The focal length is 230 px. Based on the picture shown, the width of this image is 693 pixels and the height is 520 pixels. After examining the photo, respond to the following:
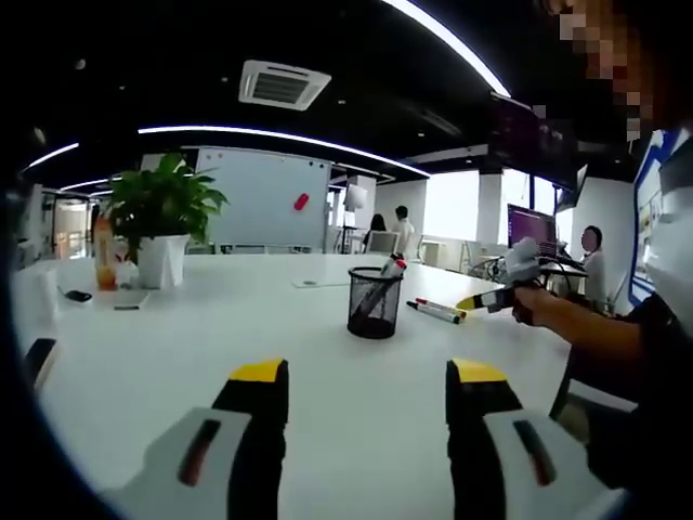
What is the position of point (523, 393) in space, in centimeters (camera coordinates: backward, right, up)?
(-19.1, 19.8, -15.9)

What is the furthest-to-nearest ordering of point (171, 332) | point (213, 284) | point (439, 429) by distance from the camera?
point (213, 284)
point (171, 332)
point (439, 429)

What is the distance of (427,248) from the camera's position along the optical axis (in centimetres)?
477.5

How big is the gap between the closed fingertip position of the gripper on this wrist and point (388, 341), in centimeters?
23.0

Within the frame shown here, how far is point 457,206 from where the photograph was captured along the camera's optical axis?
182.29 inches

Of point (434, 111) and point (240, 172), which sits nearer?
point (240, 172)

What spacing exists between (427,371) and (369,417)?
113 millimetres

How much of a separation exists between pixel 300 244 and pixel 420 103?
2.69 meters

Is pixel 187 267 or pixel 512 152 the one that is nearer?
pixel 187 267

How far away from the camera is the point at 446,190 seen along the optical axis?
188.63 inches

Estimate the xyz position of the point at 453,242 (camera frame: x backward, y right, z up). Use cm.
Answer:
(-450.0, 192.9, 44.2)

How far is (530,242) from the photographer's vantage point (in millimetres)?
321

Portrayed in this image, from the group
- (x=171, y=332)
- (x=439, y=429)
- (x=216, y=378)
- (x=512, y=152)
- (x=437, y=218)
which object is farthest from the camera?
(x=437, y=218)

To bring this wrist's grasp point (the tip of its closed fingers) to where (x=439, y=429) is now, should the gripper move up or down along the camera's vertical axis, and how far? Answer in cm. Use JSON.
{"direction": "down", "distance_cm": 10.3}

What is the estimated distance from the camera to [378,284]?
1.077 ft

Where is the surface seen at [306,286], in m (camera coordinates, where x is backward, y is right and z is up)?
(-0.602, -0.144, -0.062)

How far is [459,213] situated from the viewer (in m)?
4.60

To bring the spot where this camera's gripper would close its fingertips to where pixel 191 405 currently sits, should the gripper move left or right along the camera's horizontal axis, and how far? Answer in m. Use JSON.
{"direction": "left", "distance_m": 0.160}

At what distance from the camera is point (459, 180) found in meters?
4.58

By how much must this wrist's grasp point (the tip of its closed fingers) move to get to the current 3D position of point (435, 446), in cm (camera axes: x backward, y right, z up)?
(-1.6, 6.7, -10.6)

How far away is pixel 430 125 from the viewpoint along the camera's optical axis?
3.20m

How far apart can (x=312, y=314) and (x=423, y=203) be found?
17.119 feet

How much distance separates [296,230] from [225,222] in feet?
1.51

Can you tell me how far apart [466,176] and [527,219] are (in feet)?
14.28

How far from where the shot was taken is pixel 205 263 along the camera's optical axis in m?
0.74

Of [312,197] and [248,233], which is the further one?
[312,197]

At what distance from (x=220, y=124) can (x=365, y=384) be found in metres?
4.21
